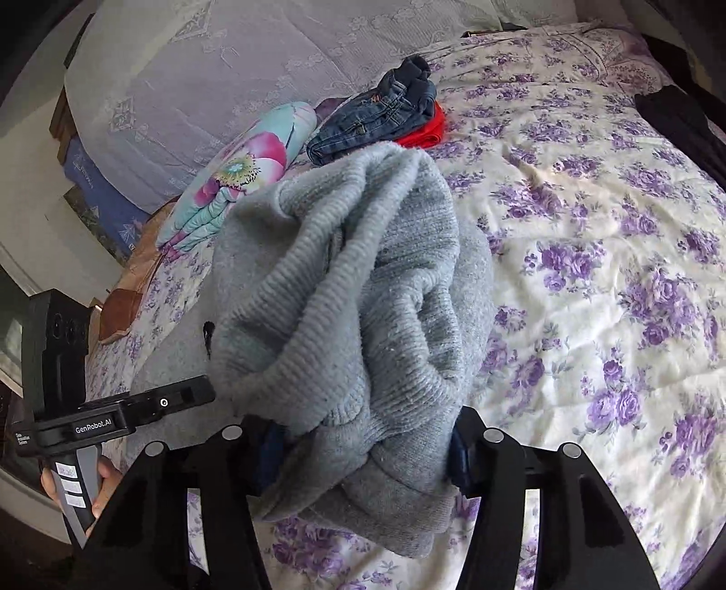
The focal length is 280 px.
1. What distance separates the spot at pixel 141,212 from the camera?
95cm
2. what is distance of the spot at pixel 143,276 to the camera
63cm
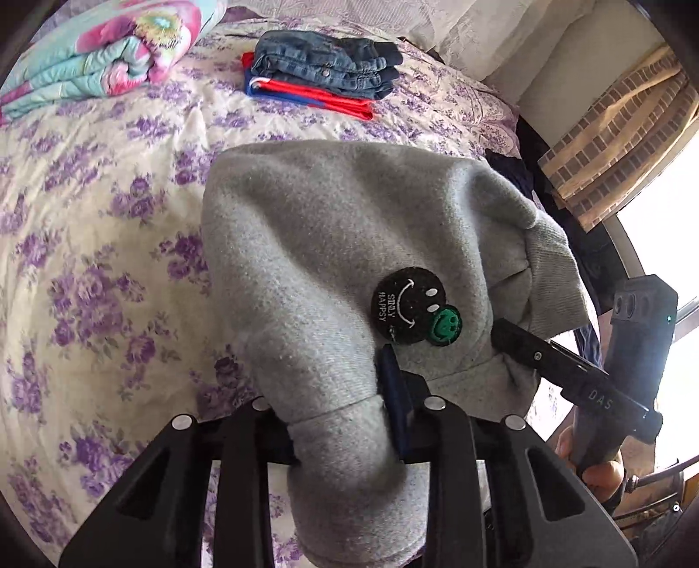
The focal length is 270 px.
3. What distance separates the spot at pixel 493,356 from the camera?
16cm
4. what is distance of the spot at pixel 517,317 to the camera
16cm
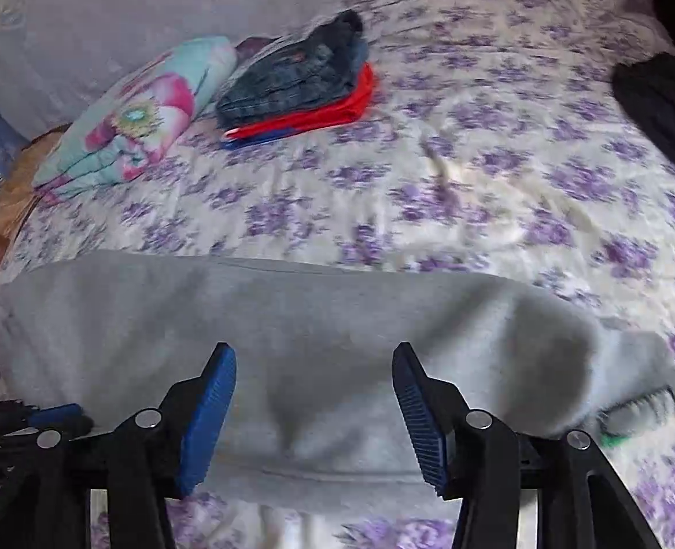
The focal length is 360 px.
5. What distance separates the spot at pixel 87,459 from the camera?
6cm
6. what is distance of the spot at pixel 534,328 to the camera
16cm
